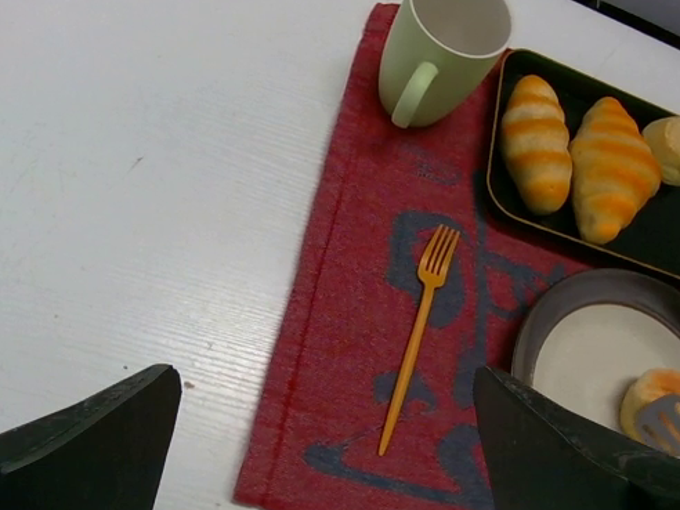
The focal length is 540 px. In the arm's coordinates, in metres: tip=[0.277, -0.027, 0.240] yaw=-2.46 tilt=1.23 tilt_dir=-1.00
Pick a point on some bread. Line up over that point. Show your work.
Bread: pixel (534, 122)
Where the gripper would land: (234, 449)
Error right in the picture: about 0.218 m
Error up in the picture: about 0.262 m
Picture right, in the arm's axes = (cos(yaw), sin(yaw)) = (cos(-2.46), sin(-2.46)) = (-0.777, -0.630)
Picture up, in the arm's axes = (-sin(yaw), cos(yaw)) = (0.630, -0.777)
Move = error right * picture right + error up * picture up = 0.218 * (-0.777, -0.630) + 0.262 * (0.630, -0.777) = (-0.004, -0.341) m
Target = tip + move = (0.277, -0.027) + (-0.004, -0.341) = (0.273, -0.368) m
Distance to move = sqrt((-0.004)^2 + (-0.341)^2) = 0.341 m
Already lined up (within 0.02 m)? 0.341 >= 0.02, so no
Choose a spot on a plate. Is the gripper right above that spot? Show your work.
Plate: pixel (607, 325)
Where the gripper would land: (234, 449)
Error right in the picture: about 0.290 m
Error up in the picture: about 0.105 m
Picture right, in the arm's axes = (cos(yaw), sin(yaw)) = (cos(-2.46), sin(-2.46)) = (-0.777, -0.630)
Picture up, in the arm's axes = (-sin(yaw), cos(yaw)) = (0.630, -0.777)
Move = error right * picture right + error up * picture up = 0.290 * (-0.777, -0.630) + 0.105 * (0.630, -0.777) = (-0.159, -0.264) m
Target = tip + move = (0.277, -0.027) + (-0.159, -0.264) = (0.118, -0.291) m
Distance to move = sqrt((-0.159)^2 + (-0.264)^2) = 0.308 m
Lined up (within 0.02 m)? 0.308 >= 0.02, so no
